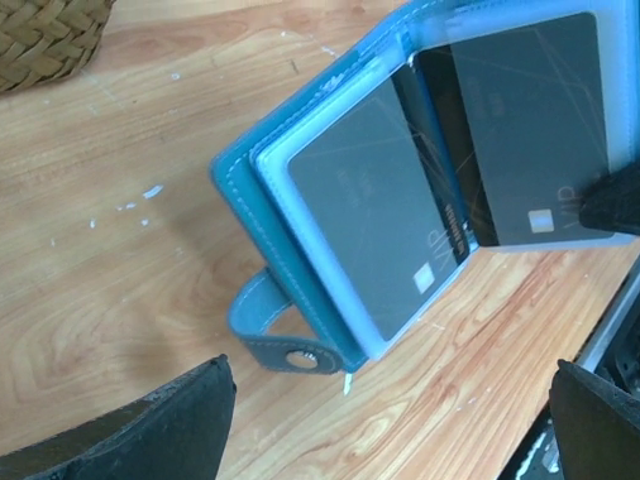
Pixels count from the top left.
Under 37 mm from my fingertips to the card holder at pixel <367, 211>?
Nope
